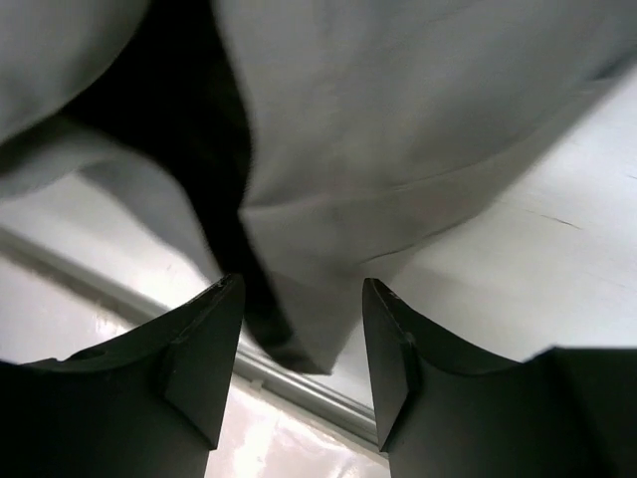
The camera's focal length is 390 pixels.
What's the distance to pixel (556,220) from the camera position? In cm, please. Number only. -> 17.0
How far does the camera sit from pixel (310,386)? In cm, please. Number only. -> 26.9
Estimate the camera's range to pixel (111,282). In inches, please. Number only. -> 12.1
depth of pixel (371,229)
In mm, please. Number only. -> 201
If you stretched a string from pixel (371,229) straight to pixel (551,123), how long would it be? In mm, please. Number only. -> 91
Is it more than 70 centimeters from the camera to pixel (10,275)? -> Nope.
